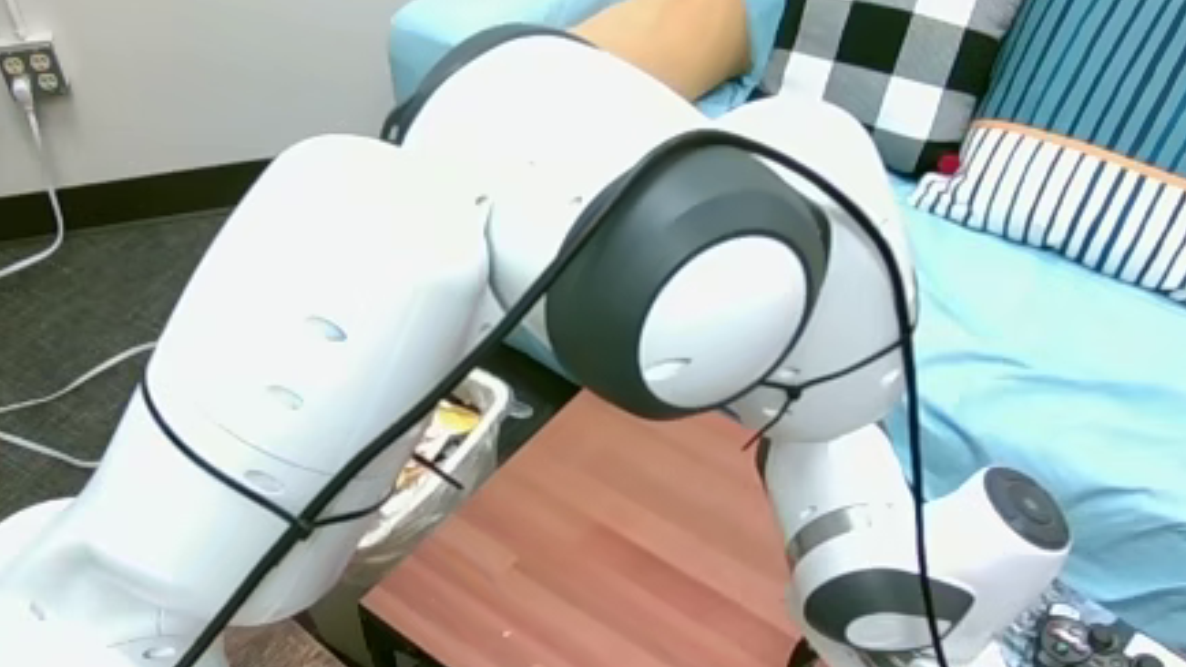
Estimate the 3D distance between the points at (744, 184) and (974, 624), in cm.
47.9
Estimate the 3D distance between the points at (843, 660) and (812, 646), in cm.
4.2
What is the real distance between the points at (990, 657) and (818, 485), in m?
0.199
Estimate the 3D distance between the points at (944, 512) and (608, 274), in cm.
42.5
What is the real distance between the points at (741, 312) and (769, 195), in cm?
4.4
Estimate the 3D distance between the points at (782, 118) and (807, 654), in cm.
57.4
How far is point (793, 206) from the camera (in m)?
0.381
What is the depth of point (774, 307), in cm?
36.7
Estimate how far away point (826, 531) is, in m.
0.704
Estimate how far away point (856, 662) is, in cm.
85.3
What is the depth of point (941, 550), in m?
0.681
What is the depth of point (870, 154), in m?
0.454
